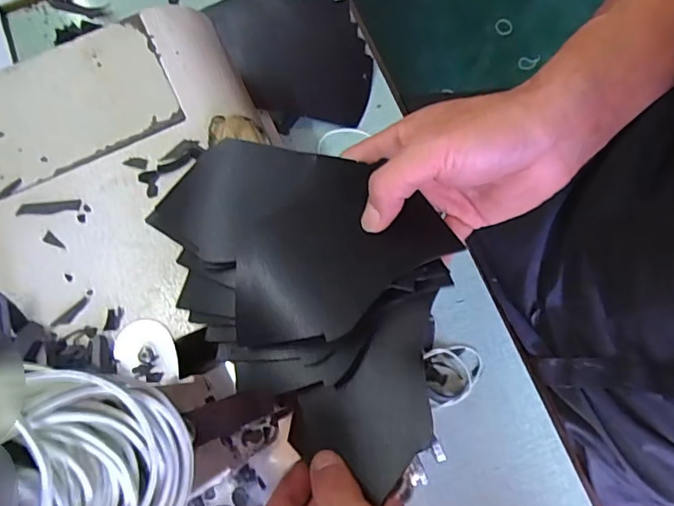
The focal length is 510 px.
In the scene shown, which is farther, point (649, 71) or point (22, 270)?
point (22, 270)

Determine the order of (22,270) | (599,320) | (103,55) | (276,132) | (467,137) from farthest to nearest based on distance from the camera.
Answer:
(276,132) → (599,320) → (103,55) → (22,270) → (467,137)

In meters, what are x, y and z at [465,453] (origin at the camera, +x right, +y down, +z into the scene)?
(0.106, 0.166, 0.417)

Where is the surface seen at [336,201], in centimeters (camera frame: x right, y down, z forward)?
(0.0, -3.0, 29.1)

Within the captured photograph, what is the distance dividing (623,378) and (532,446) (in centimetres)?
9.2

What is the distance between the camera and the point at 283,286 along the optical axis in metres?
0.28

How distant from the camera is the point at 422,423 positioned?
0.897 ft

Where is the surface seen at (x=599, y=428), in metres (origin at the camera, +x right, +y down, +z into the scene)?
(0.218, 0.145, 0.417)

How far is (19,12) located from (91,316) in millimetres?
436

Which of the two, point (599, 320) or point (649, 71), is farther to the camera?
point (599, 320)

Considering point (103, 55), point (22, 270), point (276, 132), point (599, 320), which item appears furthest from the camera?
point (276, 132)

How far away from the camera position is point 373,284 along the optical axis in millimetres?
286

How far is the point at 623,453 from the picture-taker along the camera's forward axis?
409mm

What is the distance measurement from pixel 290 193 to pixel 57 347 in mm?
168

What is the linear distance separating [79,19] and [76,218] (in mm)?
330

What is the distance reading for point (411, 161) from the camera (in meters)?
0.26

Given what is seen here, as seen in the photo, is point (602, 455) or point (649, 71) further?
point (602, 455)

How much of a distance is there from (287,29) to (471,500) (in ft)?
1.49

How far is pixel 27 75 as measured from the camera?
350mm

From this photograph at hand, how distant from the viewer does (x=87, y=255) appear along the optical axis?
0.32m

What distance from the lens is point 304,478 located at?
27.4 cm

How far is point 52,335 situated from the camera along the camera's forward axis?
12.09 inches

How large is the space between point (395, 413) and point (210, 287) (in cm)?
12.9
